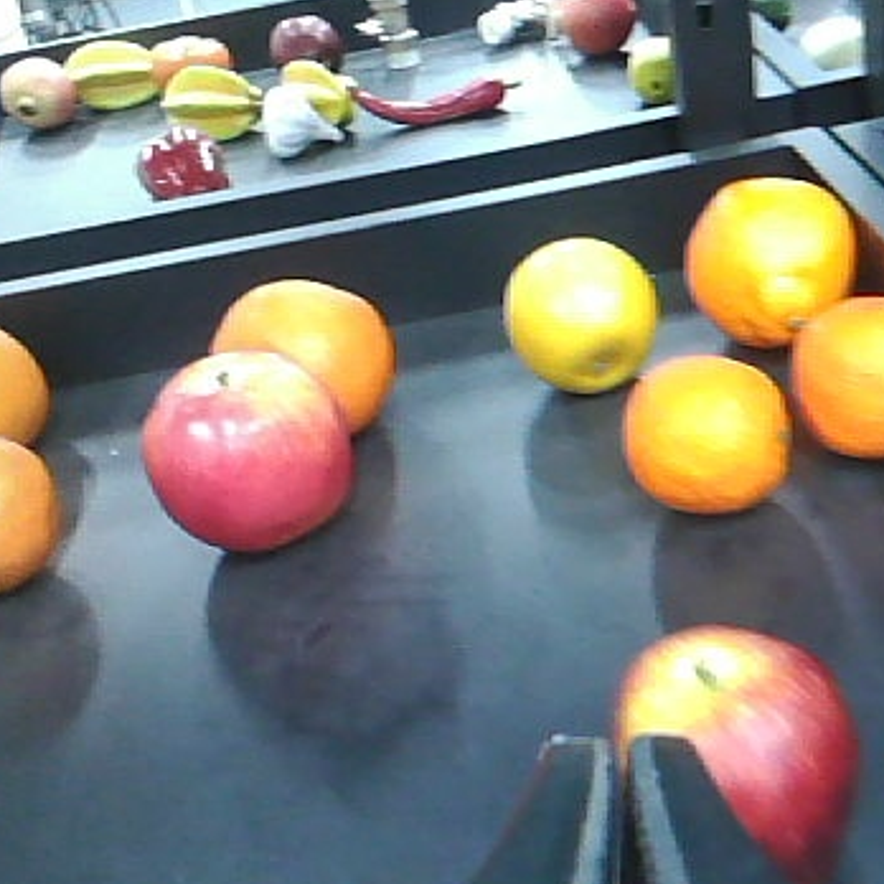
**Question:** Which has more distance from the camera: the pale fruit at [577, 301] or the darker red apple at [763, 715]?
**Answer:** The pale fruit.

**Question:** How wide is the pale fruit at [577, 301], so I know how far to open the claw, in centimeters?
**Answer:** 8.5 centimeters.

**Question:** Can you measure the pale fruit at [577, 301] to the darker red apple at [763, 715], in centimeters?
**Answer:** 35.4 centimeters.

